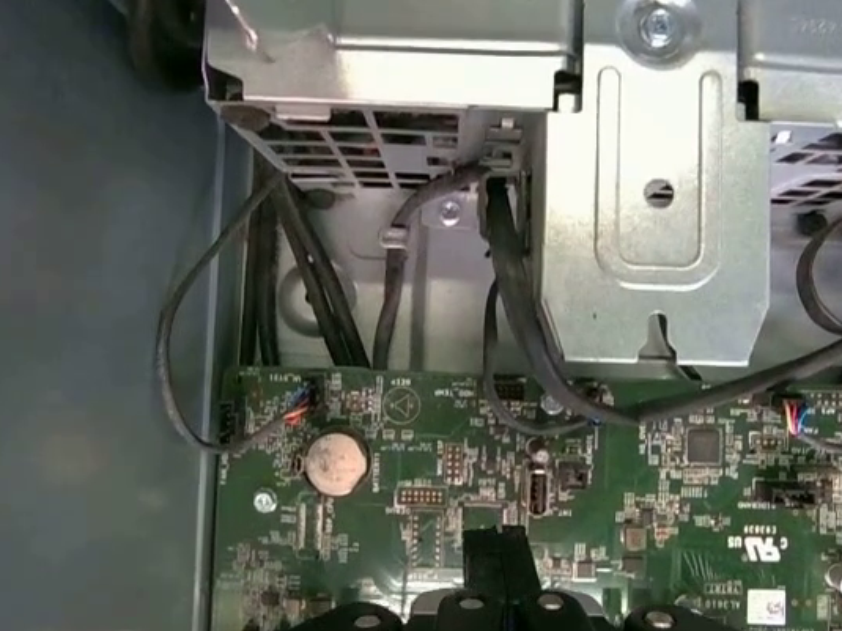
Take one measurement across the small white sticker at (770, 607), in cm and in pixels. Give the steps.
Physical size ~ 1.3 cm
Edges: (746, 607), (786, 607)
Apparent size = 786 - 746 = 40 px
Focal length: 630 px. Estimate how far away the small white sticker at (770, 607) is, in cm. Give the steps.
Distance from the camera = focal length * physical size / apparent size = 630 * 1.3 / 40 = 20.5 cm
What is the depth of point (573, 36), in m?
0.133
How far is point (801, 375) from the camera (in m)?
0.199
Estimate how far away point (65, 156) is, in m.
0.121
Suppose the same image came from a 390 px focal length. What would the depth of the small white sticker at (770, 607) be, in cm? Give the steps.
Distance from the camera = focal length * physical size / apparent size = 390 * 1.3 / 40 = 12.7 cm
